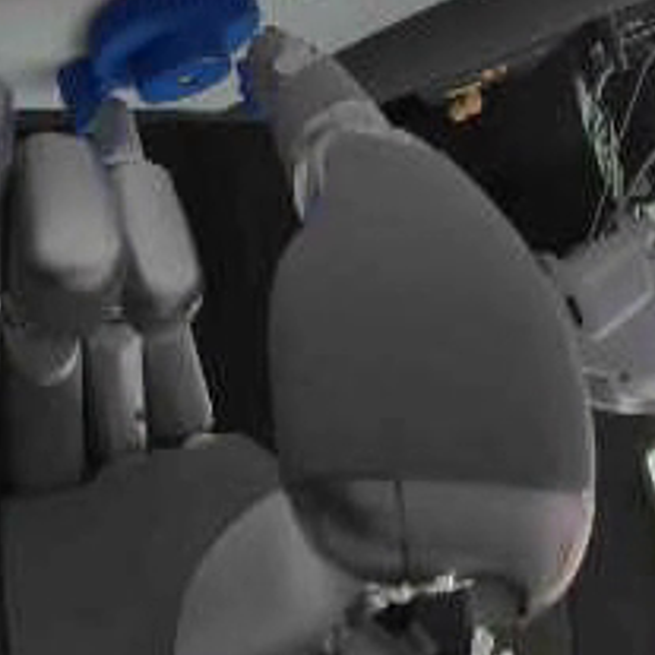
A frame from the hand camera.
[request] Are the camera and the blue gear at pixel (x=175, y=36) separated by more than 20 cm? Answer in JSON.
[reply] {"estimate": false}
[request] What depth does the camera see the spot at (x=403, y=7) at? Give it in cm. Answer in JSON.
[reply] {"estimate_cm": 20.3}
[request] Does the spot at (x=137, y=4) lie beyond 6 cm of the camera? Answer in JSON.
[reply] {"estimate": true}
[request] How far is the spot at (x=159, y=64) from me, looking through this camera? Give it in cm. Answer in JSON.
[reply] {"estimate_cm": 11.1}
